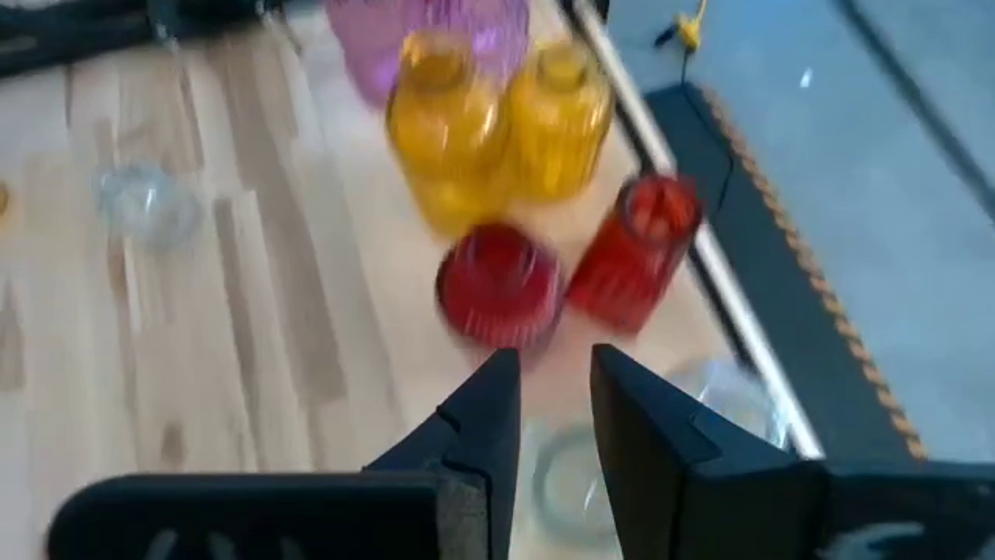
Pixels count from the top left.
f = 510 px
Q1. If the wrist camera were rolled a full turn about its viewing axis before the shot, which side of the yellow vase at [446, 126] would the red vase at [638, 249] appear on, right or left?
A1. right

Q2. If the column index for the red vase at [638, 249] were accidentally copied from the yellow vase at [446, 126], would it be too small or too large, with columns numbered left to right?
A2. too small

